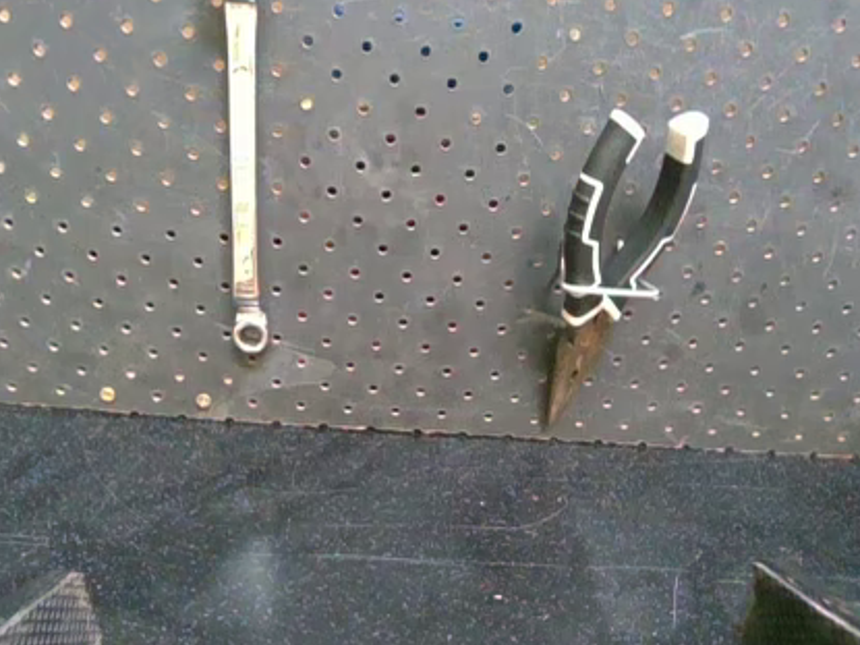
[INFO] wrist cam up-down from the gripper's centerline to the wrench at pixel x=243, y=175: 1.1 cm up
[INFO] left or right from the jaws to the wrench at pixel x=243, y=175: Left
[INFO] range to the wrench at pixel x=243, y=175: 31.5 cm
